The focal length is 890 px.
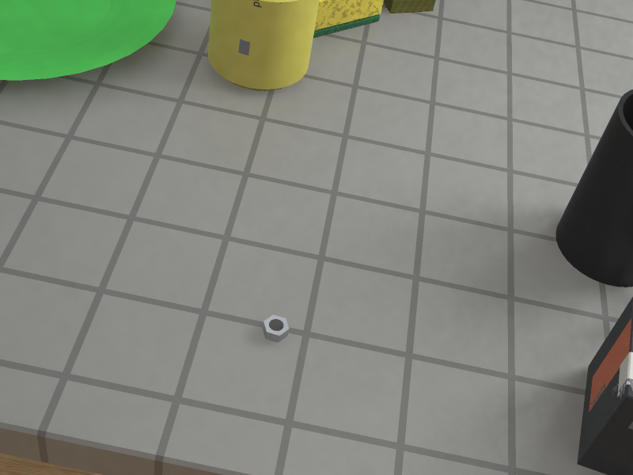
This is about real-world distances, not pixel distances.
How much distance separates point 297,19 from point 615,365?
0.306 m

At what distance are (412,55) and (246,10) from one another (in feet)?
0.543

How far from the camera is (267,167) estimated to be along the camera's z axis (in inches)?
23.16

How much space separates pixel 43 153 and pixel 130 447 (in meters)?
0.219

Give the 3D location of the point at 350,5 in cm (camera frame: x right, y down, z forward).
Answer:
(2.7, -18.1, 69.4)

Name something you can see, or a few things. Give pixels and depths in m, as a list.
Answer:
- nut (277, 323): 0.498 m

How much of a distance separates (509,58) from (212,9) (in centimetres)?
24.9

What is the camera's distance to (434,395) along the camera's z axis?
48.4 cm

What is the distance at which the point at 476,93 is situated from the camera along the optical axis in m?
0.679

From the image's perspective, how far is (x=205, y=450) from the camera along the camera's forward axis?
44.1 centimetres

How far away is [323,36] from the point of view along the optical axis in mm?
701

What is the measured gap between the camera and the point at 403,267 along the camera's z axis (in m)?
0.545

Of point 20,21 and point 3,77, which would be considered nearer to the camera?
point 3,77

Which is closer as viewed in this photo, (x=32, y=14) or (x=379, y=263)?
(x=379, y=263)

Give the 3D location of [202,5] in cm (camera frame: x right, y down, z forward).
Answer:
(-9.0, -18.4, 70.5)

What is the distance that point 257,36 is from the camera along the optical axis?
0.602 m

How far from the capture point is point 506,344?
0.515m

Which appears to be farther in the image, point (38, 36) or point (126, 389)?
point (38, 36)
